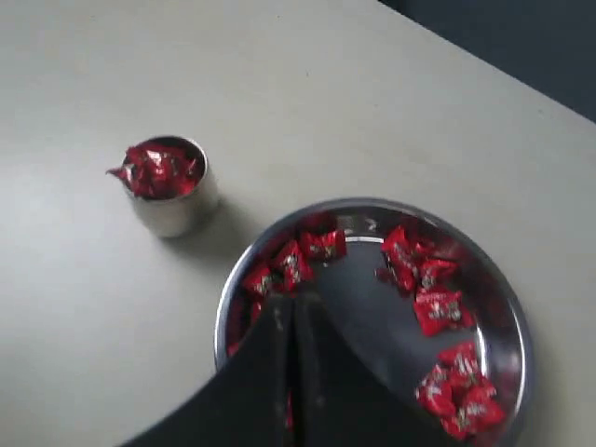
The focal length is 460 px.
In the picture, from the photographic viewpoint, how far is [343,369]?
0.266 feet

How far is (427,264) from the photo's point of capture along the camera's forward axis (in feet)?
1.27

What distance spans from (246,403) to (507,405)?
0.32 meters

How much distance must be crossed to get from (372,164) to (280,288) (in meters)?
0.16

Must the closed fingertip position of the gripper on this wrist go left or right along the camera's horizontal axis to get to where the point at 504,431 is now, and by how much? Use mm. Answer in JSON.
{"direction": "right", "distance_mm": 140}

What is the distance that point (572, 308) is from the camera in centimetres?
39.5

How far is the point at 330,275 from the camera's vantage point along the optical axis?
1.301 ft

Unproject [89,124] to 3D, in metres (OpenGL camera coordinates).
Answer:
(-0.207, 0.080, -0.461)

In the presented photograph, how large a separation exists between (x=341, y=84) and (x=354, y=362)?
1.474 feet

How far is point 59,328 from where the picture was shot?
367 millimetres

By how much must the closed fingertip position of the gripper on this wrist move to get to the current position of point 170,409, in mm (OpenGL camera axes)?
(-93, -120, -222)

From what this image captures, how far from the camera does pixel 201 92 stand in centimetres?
48.7

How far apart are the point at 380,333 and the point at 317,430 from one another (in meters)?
0.33

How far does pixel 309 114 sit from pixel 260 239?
171 millimetres

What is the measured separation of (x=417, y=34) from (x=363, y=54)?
0.246 feet

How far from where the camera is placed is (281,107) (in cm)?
48.3

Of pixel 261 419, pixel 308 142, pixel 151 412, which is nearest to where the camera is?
pixel 261 419

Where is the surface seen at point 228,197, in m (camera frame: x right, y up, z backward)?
(-0.064, 0.006, -0.429)

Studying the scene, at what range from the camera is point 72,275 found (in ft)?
1.27

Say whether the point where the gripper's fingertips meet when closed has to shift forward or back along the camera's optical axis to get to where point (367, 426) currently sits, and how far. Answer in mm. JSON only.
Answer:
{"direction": "back", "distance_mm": 56}

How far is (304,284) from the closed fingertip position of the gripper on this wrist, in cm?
26.3

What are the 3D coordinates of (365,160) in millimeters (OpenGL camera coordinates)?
(68, 44, -456)

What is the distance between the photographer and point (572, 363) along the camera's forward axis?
0.37 m

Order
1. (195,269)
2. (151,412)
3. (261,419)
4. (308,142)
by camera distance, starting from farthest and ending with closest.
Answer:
1. (308,142)
2. (195,269)
3. (151,412)
4. (261,419)

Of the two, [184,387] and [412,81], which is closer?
[184,387]

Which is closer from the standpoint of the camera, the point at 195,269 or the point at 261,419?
the point at 261,419

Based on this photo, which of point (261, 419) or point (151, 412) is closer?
point (261, 419)
